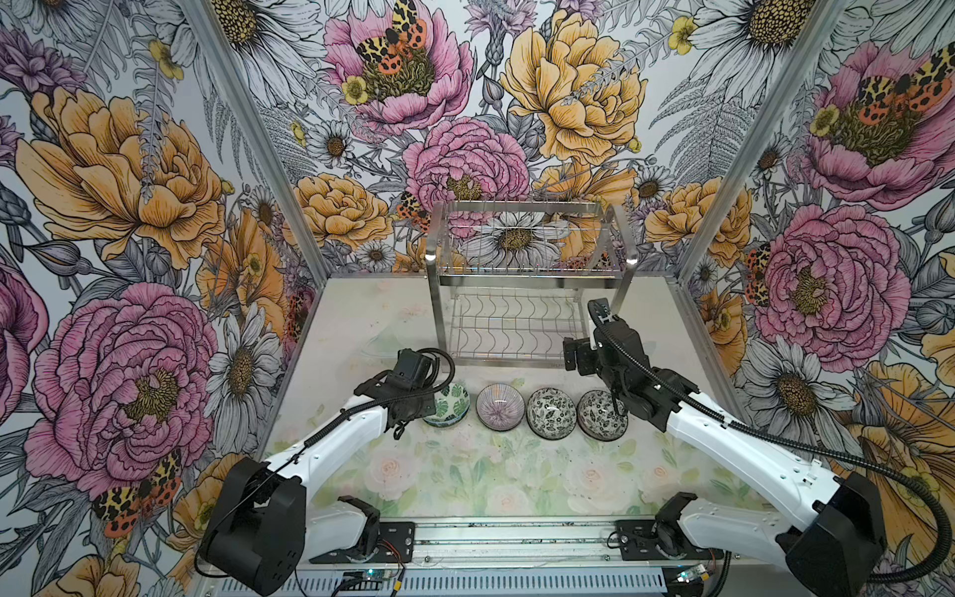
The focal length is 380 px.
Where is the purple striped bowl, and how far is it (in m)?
(500, 407), 0.913 m
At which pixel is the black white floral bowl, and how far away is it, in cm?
(551, 413), 90.1 cm
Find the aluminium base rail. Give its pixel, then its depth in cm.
(502, 539), 76.9 cm
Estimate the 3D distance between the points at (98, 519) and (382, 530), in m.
0.435
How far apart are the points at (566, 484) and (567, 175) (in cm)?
76.2
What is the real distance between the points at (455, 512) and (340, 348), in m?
0.530
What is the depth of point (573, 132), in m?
0.925
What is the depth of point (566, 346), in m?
0.729
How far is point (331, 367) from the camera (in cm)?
101.4
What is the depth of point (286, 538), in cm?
41.1
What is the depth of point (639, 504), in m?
0.808
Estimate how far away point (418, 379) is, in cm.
70.1
